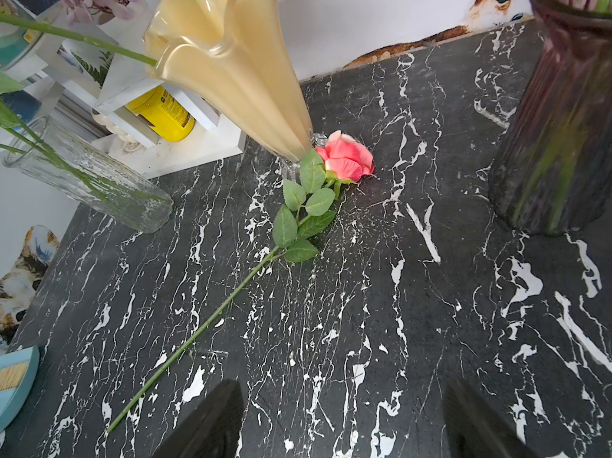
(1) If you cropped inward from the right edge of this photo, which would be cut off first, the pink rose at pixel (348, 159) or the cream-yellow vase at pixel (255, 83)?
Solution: the pink rose
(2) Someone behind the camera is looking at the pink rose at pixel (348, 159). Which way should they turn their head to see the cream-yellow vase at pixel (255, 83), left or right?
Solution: left
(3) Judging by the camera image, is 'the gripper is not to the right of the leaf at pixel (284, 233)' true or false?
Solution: false
